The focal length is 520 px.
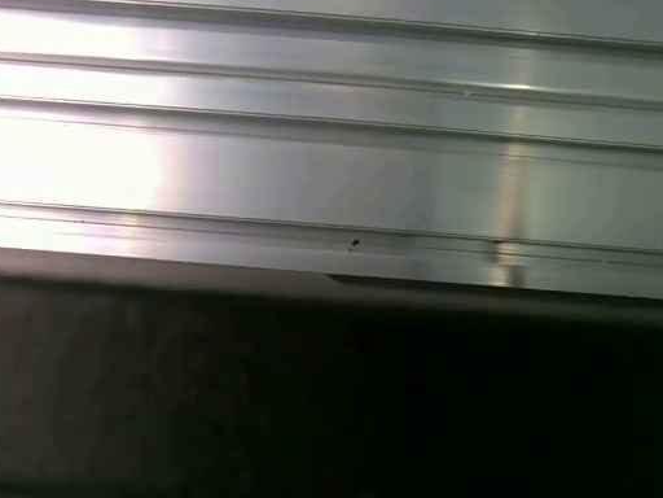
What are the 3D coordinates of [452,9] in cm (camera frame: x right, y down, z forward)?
(4.3, -8.5, 18.3)

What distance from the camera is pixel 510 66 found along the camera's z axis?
18.6 centimetres

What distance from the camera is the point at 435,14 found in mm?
182

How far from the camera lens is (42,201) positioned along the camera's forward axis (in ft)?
0.614

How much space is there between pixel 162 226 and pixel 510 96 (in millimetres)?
137

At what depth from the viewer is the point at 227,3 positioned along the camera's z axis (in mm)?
182

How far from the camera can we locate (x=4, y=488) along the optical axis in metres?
0.164

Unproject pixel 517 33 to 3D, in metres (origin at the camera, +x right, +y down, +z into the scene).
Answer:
(0.066, -0.076, 0.182)

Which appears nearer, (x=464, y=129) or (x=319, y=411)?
(x=319, y=411)

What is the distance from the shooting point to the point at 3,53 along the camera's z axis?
18.3 cm

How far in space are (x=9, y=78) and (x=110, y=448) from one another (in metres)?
0.136

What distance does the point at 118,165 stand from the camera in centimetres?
18.9

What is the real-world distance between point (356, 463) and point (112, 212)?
125mm

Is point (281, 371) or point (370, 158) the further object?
point (370, 158)

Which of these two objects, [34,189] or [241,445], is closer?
[241,445]

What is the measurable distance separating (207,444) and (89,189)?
0.334ft

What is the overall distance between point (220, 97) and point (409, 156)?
7.3 centimetres

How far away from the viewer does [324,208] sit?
0.192 metres

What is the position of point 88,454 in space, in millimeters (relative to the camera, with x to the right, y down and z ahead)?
(-80, 67, 164)

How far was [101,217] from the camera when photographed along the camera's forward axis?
18.9 centimetres

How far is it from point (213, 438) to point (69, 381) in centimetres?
5.1
